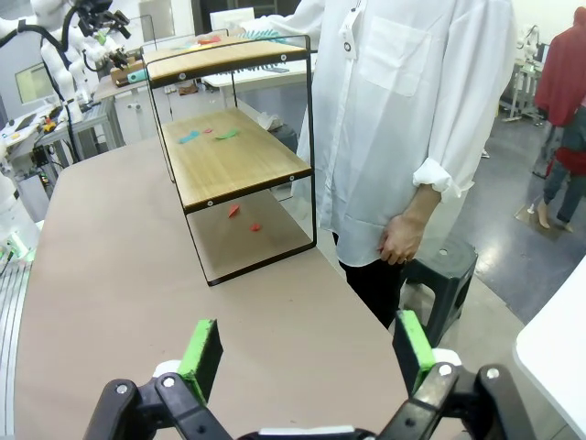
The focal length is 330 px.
How far away does the spot at pixel (477, 234) sit from the point where this was shot, in inches? Answer in JSON.

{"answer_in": 73.1}

So how far away from us is the spot at pixel (358, 87) in this picture, in inches? Answer in JSON.

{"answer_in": 22.6}

Taking 8.7 inches as the threshold, is the spot at pixel (275, 63) beyond it from the camera? Answer in JSON.

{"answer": true}

How far is the spot at pixel (82, 182) located from the spot at pixel (484, 191), in inches? Answer in JSON.

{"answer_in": 98.8}

Let me check the distance from the spot at pixel (112, 357) to the spot at pixel (477, 234). [inches] Answer in JSON.

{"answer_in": 80.0}

Guess how far the spot at pixel (112, 357) is from the lens. [inches] Answer in JSON.

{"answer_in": 16.8}

Find the depth of the spot at pixel (484, 191). [inches] Answer in JSON.

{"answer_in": 87.5}

how far away is the spot at pixel (27, 105) from the camera in this shot
[inches] Answer in JSON.

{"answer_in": 91.6}

